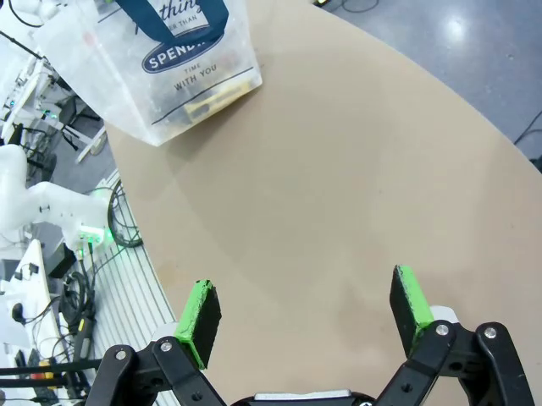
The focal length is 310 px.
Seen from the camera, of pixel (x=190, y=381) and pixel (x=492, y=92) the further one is pixel (x=492, y=92).
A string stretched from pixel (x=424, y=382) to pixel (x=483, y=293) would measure 35 cm.
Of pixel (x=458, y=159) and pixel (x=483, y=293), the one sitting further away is pixel (x=458, y=159).
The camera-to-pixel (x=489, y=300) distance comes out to 32 cm.
